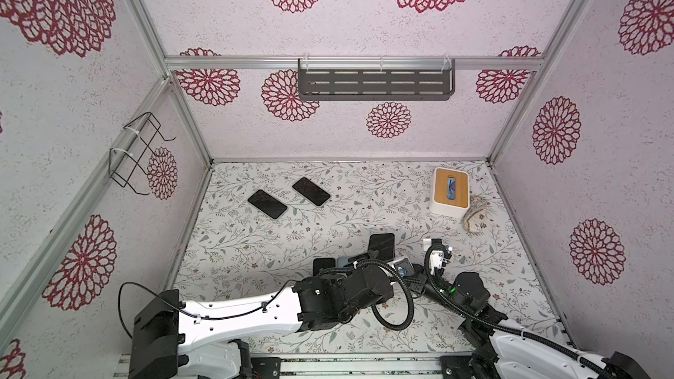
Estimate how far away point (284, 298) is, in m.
0.502
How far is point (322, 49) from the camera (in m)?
0.920
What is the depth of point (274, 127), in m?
1.153
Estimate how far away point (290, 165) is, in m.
1.222
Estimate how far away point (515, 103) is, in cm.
107.5
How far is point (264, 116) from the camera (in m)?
1.113
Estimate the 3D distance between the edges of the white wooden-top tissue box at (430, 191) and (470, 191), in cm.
14.4
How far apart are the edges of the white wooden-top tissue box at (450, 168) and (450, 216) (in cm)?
18.8
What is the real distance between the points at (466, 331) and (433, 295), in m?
0.097
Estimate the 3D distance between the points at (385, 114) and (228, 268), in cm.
76.5
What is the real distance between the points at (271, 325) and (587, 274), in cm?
86.3
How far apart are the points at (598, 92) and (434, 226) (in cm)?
57.2
